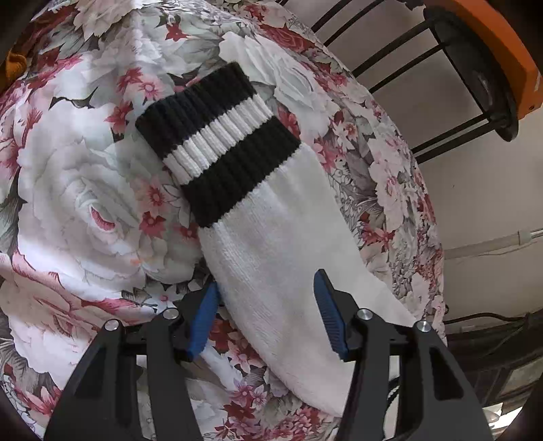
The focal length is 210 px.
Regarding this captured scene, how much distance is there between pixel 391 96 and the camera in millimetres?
511

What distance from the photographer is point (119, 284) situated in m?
0.096

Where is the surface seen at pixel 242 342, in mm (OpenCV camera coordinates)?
(-20, 88, 136)

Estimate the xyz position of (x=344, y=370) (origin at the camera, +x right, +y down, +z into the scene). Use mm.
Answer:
(62, 120, 131)

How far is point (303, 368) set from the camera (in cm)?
13.4

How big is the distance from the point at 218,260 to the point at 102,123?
4.51 inches

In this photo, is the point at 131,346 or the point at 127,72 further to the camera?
the point at 127,72

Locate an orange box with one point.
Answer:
(502, 44)

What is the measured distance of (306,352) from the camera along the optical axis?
0.455ft

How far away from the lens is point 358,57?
1.629 feet

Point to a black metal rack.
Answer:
(480,73)

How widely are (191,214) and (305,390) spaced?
15.7 cm

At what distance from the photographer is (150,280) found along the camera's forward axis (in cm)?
10.9

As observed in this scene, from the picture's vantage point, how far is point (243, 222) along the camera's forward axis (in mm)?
117

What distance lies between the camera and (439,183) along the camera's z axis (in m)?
0.552

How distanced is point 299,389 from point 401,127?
2.448 ft

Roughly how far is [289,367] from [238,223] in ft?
0.391

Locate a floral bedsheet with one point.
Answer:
(68, 176)

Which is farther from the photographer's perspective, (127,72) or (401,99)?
(401,99)

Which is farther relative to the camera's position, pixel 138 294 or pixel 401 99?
pixel 401 99
